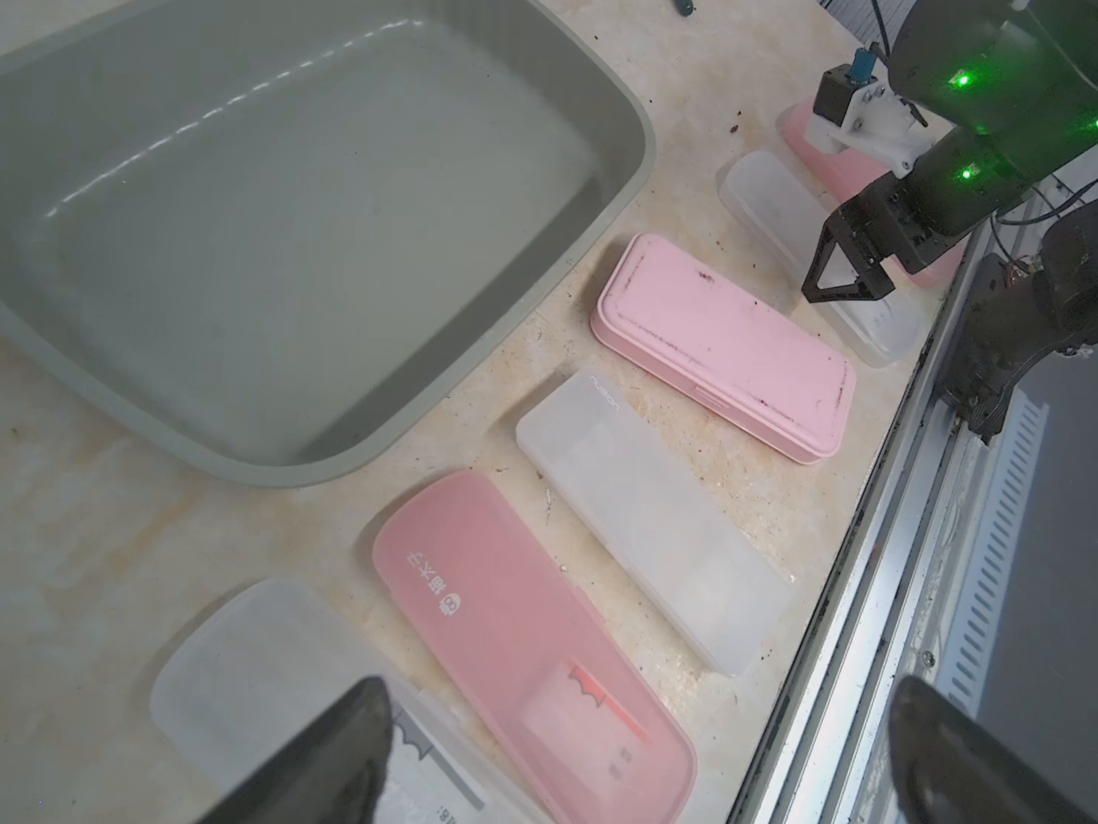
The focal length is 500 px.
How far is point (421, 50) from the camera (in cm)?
38.0
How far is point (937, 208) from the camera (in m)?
0.33
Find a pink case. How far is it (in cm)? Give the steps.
Position in the image: (675, 318)
Endpoints: (611, 277), (845, 420)
Size in the image = sqrt((845 - 611)**2 + (420 - 277)**2) = 274 px
Physical size ~ 19.6 cm
Depth = focal length * physical size / size in the image = 500 * 19.6 / 274 = 35.8 cm
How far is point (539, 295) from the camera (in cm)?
29.1
